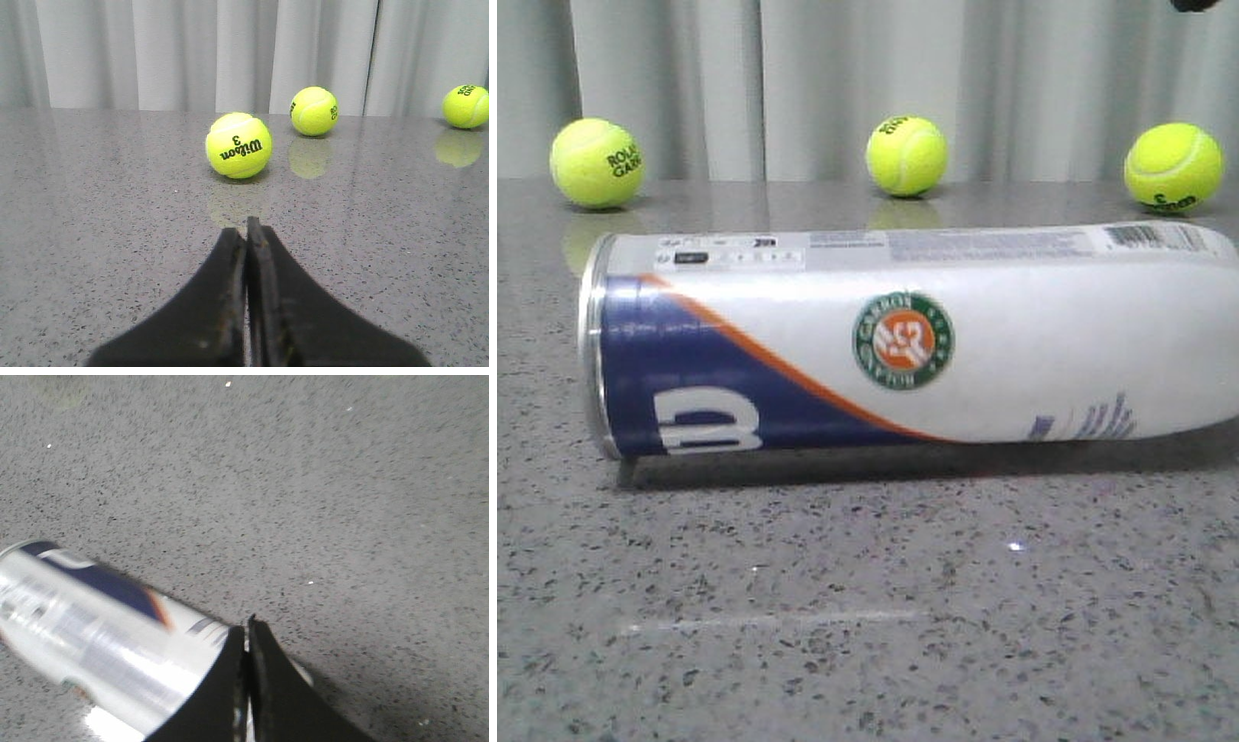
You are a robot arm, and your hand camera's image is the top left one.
Does the tennis ball @ x=238, y=146 measure less than 5.5 cm from side to side?
No
